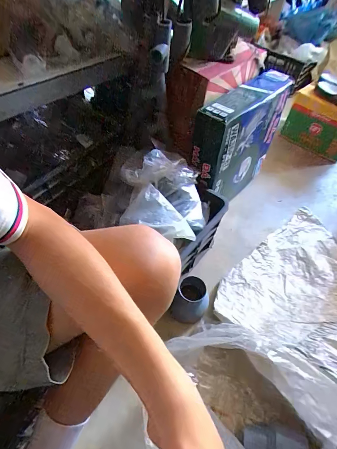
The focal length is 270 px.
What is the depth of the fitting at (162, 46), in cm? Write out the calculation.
Edge pixels: (166, 18), (161, 71)
Actual size ≈ 10.9 cm
Apparent size = √((166 - 161)² + (71 - 18)²) = 53 px
Distance from the camera = focal length × actual size / apparent size = 270 × 10.9 / 53 = 55.5 cm
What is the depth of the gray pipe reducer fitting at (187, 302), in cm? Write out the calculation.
Edge pixels: (200, 279), (182, 323)
Actual size ≈ 11.5 cm
Apparent size = √((200 - 182)² + (323 - 279)²) = 48 px
Distance from the camera = focal length × actual size / apparent size = 270 × 11.5 / 48 = 64.7 cm
